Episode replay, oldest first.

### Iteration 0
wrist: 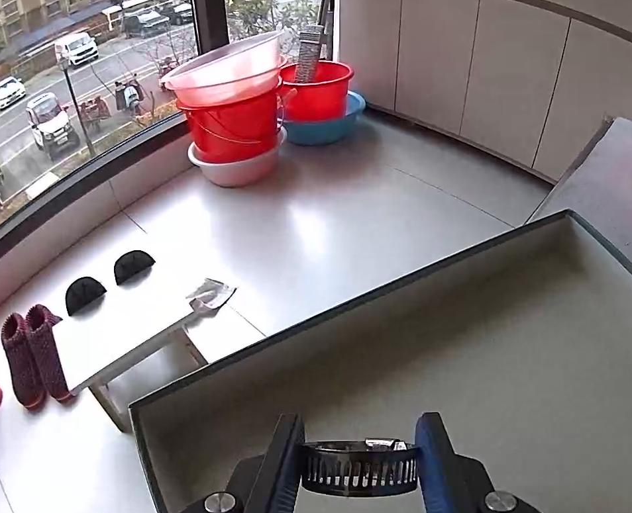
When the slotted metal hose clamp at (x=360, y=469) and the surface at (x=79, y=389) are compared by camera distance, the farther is the surface at (x=79, y=389).
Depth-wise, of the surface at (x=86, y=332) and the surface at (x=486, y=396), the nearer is the surface at (x=486, y=396).
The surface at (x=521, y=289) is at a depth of 9.0 inches.
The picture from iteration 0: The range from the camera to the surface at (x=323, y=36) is 51.0 inches.

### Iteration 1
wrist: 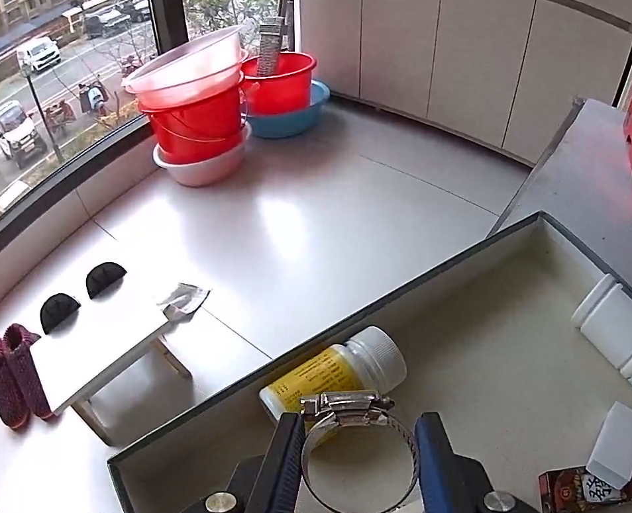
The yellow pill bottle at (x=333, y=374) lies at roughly 6.5 inches from the camera.
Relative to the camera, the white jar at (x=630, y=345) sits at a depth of 6.6 inches.

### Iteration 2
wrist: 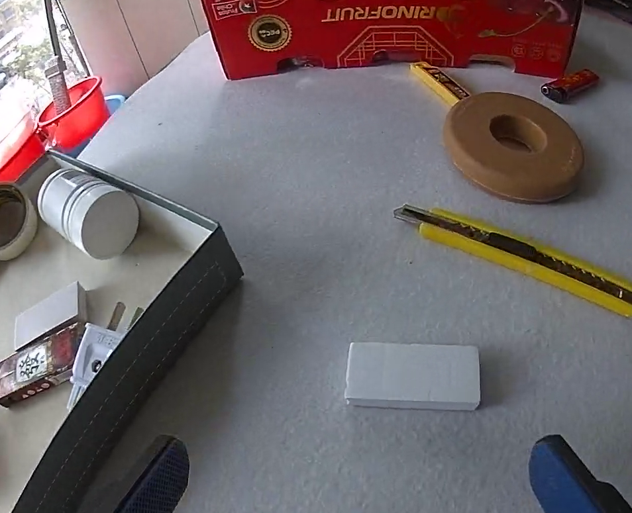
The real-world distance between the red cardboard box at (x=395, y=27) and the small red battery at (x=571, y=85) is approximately 5.6 inches.
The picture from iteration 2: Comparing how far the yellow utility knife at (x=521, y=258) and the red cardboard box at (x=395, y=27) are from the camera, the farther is the red cardboard box.

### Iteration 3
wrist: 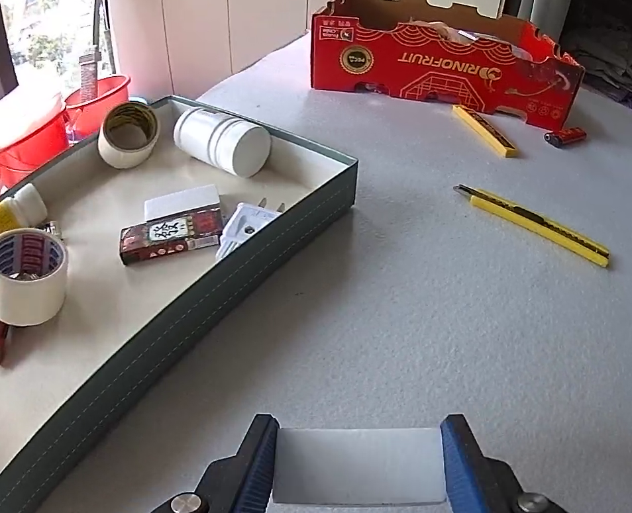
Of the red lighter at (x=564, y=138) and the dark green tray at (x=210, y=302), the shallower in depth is the dark green tray.
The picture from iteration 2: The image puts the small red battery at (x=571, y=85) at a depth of 10.0 inches.
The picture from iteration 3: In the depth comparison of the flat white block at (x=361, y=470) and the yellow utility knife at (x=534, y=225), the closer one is the flat white block.
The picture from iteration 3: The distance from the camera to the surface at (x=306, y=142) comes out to 10.6 inches.
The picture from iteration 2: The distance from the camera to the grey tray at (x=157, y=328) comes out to 6.0 inches.
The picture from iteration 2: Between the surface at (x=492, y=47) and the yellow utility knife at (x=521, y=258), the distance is 8.2 inches.
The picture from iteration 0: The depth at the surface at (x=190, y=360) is 33.2 inches.
